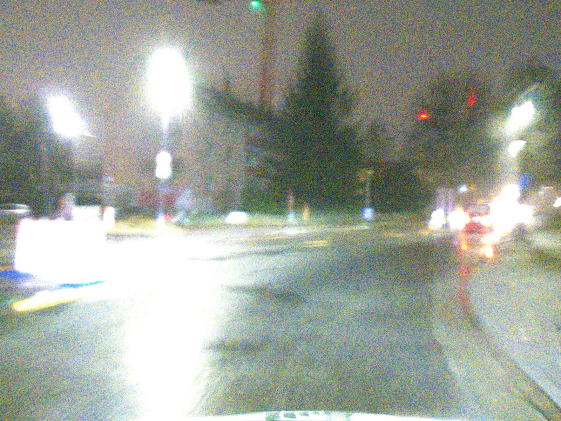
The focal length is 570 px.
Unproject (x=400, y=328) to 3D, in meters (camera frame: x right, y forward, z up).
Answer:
(1.50, 7.08, -1.40)

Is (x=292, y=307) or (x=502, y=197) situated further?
(x=502, y=197)

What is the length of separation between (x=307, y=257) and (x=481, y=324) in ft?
27.6

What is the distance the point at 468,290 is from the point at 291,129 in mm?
43871

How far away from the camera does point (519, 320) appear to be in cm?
775

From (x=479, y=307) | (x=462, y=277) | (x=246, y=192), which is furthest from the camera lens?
(x=246, y=192)

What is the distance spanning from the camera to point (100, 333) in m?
6.28

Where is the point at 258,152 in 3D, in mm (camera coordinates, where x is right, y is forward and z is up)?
(-2250, 57354, 5587)

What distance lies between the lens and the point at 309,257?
52.2 feet

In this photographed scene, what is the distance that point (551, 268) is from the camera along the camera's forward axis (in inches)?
579

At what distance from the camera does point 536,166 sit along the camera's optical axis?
117ft

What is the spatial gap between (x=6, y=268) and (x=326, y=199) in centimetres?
4236

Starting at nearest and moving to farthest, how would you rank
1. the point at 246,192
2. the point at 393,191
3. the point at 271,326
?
1. the point at 271,326
2. the point at 246,192
3. the point at 393,191

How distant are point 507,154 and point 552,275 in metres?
24.9

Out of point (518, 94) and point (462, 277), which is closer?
point (462, 277)

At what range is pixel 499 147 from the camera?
36050 millimetres

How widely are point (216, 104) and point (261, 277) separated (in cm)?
3840

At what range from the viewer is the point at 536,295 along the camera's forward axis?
10.1m

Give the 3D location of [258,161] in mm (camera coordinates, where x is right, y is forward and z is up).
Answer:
(-2195, 57412, 4730)

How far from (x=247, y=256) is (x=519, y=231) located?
25.7m

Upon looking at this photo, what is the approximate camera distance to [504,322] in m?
7.48

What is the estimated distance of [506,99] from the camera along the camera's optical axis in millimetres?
38248

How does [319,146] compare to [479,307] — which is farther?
[319,146]
